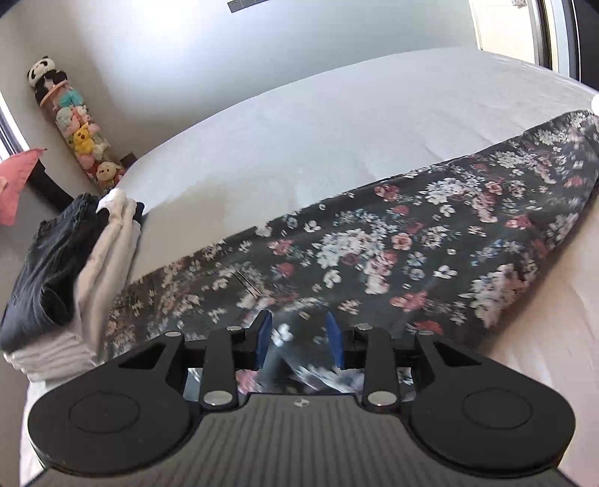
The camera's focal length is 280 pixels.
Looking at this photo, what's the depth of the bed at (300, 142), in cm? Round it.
About 51 centimetres.
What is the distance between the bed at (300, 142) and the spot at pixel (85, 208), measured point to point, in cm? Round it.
About 42 centimetres.
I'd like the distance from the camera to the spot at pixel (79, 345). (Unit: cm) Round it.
About 24 centimetres.
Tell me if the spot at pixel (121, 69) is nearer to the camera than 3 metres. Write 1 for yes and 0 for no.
1
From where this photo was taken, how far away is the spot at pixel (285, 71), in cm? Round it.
About 158 centimetres.
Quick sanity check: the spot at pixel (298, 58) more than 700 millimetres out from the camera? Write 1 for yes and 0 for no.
1
